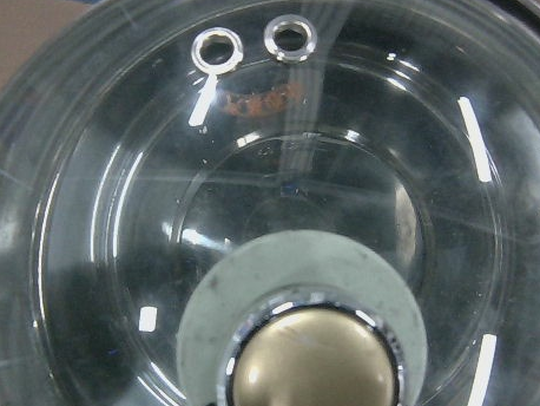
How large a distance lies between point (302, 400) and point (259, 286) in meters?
0.031

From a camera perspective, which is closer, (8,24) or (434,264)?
(434,264)

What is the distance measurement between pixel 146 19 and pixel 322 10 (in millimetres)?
58

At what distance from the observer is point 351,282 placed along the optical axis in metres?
0.143

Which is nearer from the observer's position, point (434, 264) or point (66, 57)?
point (66, 57)

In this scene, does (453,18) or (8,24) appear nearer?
(453,18)

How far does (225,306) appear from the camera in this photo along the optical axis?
0.472ft

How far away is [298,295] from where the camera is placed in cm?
12.9

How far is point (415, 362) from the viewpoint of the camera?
0.474ft

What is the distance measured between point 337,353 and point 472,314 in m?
0.119

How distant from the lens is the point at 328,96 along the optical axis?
0.215m

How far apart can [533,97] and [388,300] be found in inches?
3.62

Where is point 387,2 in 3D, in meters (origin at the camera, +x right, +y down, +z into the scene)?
(0.038, -0.064, 0.181)

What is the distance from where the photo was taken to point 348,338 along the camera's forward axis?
0.413ft

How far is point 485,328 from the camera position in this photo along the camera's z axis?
0.220 meters

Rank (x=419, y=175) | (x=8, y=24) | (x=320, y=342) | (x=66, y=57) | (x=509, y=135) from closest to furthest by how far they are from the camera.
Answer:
(x=320, y=342), (x=66, y=57), (x=509, y=135), (x=419, y=175), (x=8, y=24)

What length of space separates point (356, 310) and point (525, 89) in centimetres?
10.7

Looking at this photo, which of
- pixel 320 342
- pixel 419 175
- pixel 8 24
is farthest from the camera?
pixel 8 24

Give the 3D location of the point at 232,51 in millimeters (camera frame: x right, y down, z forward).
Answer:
(-13, -53, 197)

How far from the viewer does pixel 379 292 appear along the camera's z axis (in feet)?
0.470

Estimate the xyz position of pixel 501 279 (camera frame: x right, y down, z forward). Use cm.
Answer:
(9.2, 3.0, 21.8)

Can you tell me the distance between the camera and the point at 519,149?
0.646 ft

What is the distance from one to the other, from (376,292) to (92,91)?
4.56 inches
